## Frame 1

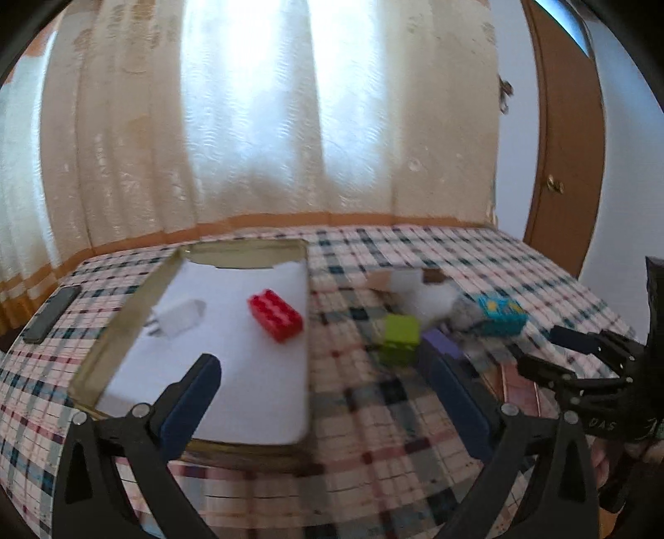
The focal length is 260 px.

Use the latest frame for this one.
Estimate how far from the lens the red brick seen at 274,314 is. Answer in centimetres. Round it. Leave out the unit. 25
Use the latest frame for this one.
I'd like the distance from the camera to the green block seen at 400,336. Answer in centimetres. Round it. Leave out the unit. 21
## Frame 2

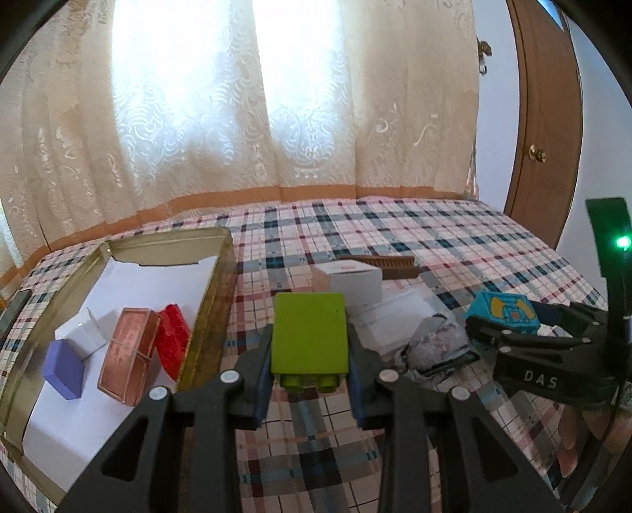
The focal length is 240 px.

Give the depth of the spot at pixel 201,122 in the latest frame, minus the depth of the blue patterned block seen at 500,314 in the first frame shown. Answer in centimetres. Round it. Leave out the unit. 9
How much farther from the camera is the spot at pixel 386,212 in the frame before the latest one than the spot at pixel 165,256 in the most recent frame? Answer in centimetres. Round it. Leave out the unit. 29
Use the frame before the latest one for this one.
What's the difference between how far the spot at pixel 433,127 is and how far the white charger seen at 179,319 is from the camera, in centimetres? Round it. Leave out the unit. 21
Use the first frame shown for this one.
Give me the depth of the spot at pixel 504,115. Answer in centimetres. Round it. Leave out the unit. 49
